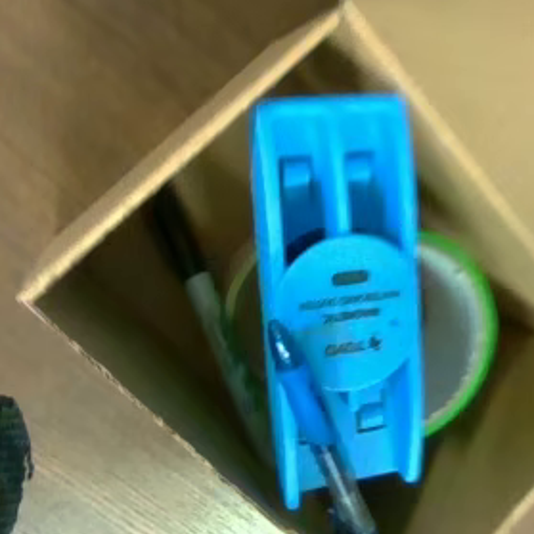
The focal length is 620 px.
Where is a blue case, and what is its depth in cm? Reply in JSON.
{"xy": [333, 188], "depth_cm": 20.6}
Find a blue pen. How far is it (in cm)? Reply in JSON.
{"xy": [312, 422], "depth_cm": 20.6}
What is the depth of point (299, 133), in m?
0.204
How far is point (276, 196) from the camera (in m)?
0.202
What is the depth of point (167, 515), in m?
0.305
